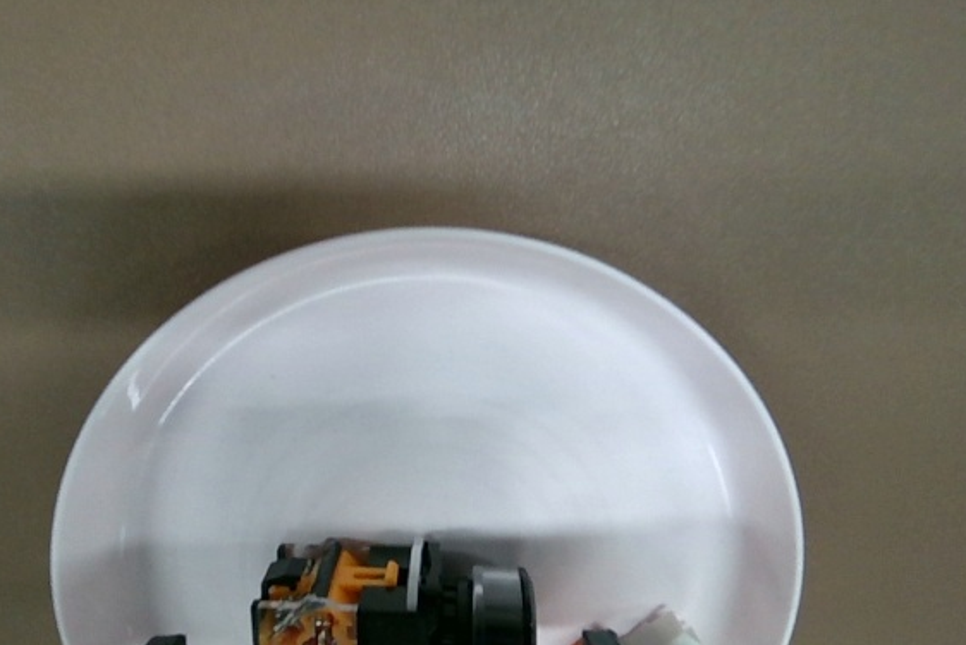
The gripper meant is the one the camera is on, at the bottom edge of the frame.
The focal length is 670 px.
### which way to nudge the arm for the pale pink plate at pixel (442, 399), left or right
Confirmed: right.

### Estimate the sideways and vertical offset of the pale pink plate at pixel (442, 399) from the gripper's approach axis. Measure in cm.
It's 1.4 centimeters to the right and 5.9 centimeters up in the gripper's frame.

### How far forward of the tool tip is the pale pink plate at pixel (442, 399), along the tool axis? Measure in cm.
Approximately 1.0 centimeters.

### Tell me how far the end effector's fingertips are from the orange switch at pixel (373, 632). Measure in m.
0.013 meters, roughly.

